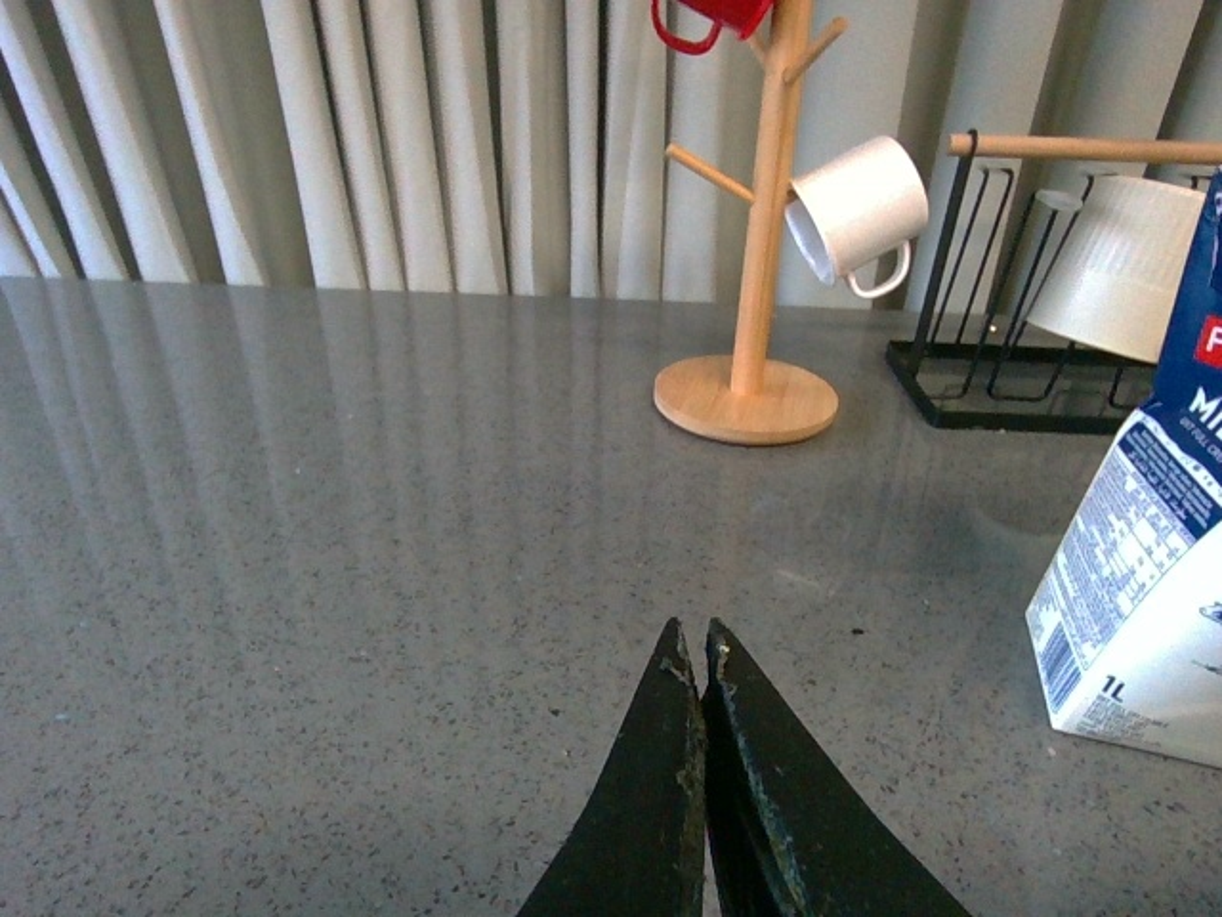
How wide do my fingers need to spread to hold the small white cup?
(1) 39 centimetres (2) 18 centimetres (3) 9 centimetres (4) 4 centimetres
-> 3
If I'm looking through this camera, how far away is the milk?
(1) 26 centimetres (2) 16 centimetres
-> 1
